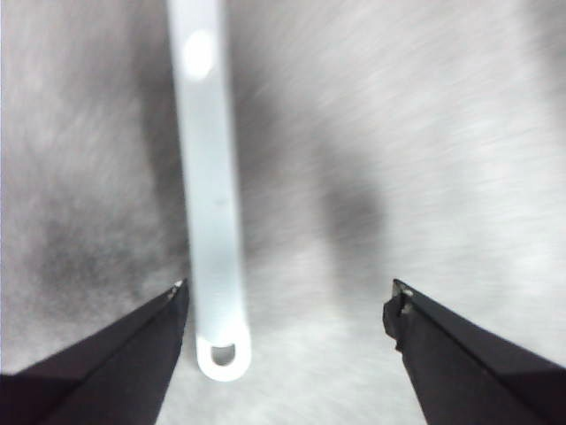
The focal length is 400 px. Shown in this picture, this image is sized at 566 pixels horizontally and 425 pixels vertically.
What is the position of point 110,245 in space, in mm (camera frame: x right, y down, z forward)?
(-70, 13, 158)

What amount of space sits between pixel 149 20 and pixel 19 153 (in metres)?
0.076

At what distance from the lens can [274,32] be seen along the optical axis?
0.610 ft

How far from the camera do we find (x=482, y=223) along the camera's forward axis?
204 millimetres

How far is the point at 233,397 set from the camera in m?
0.163

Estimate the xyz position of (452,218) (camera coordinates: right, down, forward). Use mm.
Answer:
(80, 3, 199)

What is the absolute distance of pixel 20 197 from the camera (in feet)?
0.497

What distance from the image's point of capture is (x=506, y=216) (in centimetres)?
20.8

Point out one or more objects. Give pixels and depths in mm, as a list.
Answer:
- worktop (424,141): 200 mm
- pale brush handle (212,204): 156 mm

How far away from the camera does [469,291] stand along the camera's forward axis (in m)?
0.197

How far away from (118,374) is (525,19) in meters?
0.259

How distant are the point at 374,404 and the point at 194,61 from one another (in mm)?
162

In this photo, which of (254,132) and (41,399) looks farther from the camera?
(254,132)

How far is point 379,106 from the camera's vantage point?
0.196 m

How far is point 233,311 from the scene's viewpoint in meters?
0.159

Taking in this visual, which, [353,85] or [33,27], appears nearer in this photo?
[33,27]

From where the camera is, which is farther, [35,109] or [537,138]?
[537,138]

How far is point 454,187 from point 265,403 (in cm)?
13.4
